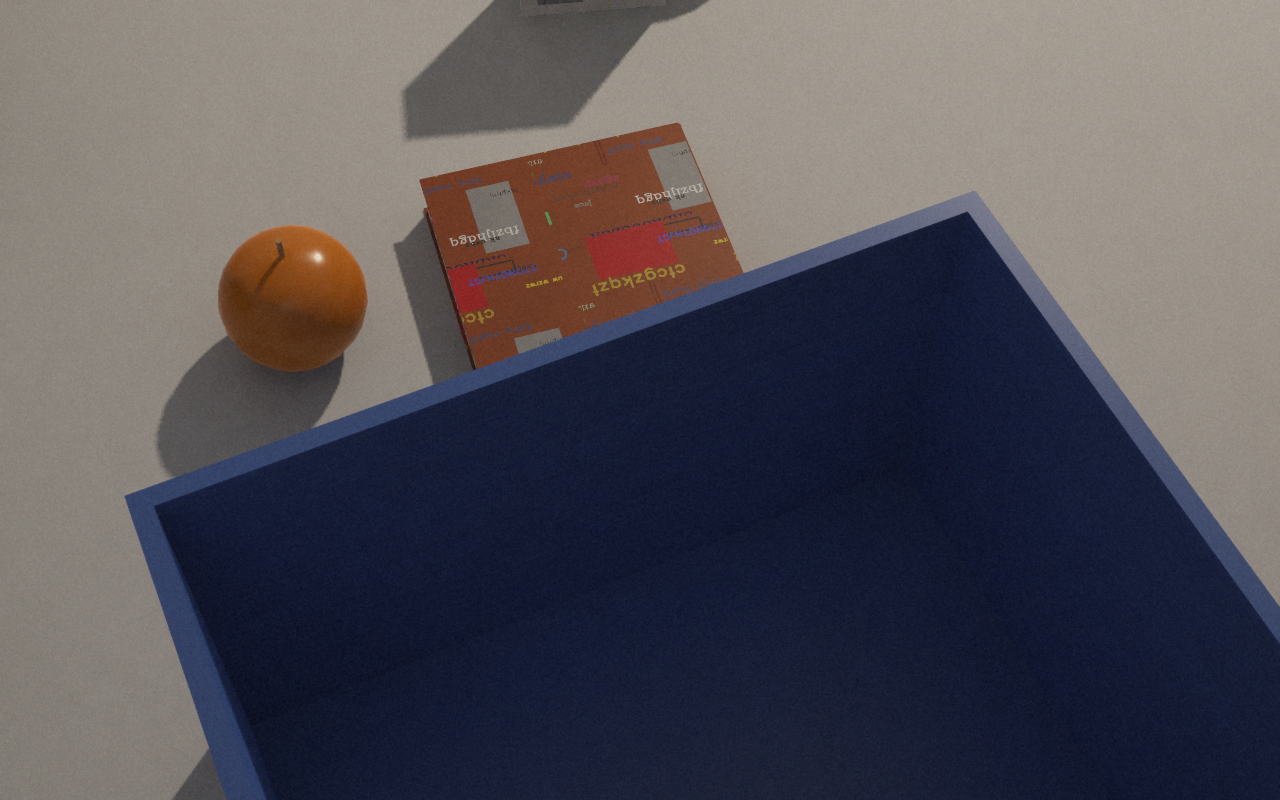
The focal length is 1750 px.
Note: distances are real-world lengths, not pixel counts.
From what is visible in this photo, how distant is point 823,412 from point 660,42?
0.941 feet

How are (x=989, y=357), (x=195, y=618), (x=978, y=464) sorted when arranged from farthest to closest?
(x=978, y=464)
(x=989, y=357)
(x=195, y=618)

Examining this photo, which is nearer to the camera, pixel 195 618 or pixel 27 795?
pixel 195 618

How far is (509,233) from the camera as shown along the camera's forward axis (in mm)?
782

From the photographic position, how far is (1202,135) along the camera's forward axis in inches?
33.34

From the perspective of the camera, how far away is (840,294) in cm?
60.5

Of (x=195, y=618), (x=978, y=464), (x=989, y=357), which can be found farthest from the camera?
(x=978, y=464)

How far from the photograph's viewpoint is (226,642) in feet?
2.01

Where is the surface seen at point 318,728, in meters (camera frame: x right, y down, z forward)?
(-0.123, 0.126, 0.669)

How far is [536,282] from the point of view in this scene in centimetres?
76.6

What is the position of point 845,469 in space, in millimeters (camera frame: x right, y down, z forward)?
(84, 28, 715)

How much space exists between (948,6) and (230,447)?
428 millimetres

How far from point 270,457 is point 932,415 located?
27.3cm

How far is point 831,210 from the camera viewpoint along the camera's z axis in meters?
0.82

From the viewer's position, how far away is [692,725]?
671 mm

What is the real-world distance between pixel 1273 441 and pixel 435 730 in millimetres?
375

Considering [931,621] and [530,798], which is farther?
[931,621]

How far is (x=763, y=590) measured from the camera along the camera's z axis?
704mm

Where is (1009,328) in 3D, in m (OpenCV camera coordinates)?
(0.127, -0.025, 0.599)

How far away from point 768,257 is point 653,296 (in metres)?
0.07

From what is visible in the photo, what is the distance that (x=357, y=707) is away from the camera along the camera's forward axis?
0.67m

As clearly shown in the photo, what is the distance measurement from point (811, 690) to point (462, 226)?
0.26 metres
